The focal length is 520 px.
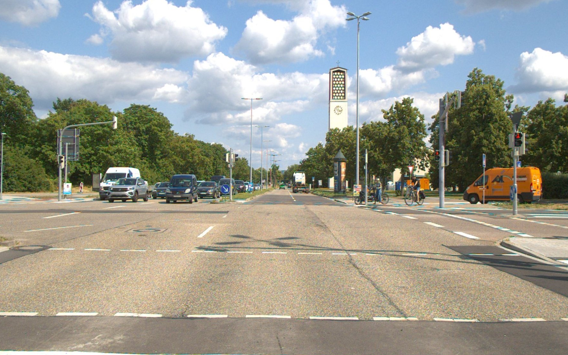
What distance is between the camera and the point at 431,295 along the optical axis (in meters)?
6.85

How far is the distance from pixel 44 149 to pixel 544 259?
62331 millimetres

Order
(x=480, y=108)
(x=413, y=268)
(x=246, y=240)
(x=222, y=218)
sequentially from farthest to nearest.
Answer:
(x=480, y=108), (x=222, y=218), (x=246, y=240), (x=413, y=268)

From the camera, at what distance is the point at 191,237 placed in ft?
41.1

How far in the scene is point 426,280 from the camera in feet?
25.4

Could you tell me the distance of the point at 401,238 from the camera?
12.8 meters

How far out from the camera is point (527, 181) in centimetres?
3442

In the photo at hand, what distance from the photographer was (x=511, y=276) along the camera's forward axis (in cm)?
817

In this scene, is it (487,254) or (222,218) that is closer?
(487,254)

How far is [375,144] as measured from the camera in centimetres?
6399

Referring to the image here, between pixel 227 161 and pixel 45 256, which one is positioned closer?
pixel 45 256

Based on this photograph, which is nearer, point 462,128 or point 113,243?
point 113,243

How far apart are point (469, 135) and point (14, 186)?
48065 millimetres

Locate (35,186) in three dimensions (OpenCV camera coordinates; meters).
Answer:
(-26.72, 0.93, 55.65)

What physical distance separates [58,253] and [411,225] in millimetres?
10201

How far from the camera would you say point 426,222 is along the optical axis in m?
16.8

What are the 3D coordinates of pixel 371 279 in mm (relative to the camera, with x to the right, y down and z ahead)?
(1315, 1459, 7801)

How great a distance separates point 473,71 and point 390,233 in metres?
48.1

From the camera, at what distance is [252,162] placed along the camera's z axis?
189 ft

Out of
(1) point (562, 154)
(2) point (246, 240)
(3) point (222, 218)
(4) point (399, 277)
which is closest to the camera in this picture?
(4) point (399, 277)

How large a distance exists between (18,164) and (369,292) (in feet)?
182

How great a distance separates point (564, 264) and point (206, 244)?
23.0 ft

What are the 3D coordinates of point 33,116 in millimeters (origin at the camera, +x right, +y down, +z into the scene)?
(-30104, -7029, 62003)
